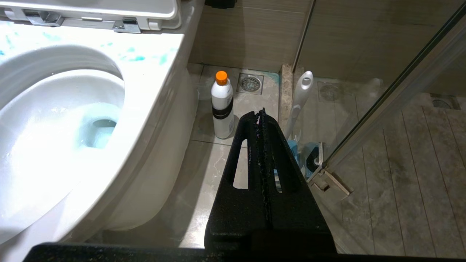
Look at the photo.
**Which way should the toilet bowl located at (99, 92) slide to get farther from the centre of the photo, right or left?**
left

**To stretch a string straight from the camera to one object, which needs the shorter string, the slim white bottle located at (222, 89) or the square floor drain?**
the slim white bottle

